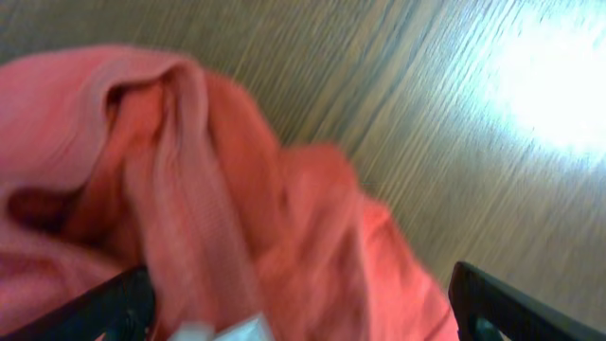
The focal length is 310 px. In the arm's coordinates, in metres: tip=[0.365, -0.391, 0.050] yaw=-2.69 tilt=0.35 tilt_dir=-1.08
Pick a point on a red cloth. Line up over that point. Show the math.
Red cloth: at (152, 179)
Where the gripper would land: (302, 239)
Error right in the image ≈ -0.059 m
Error up in the image ≈ 0.027 m
Image right, in the arm's axes = (cos(yaw), sin(yaw)) = (cos(-2.69), sin(-2.69)) = (-0.900, -0.436)
Image up, in the arm's axes = (-sin(yaw), cos(yaw)) = (0.436, -0.900)
Move = error right × image right + error up × image up = -0.059 × (-0.900, -0.436) + 0.027 × (0.436, -0.900) = (0.065, 0.001) m
Goal = tip + move = (0.365, -0.391) + (0.065, 0.001) = (0.430, -0.390) m
Distance to move = √(0.065² + 0.001²) = 0.065 m
Lined up before moving (within 0.02 m)? 0.065 ≥ 0.02, so no
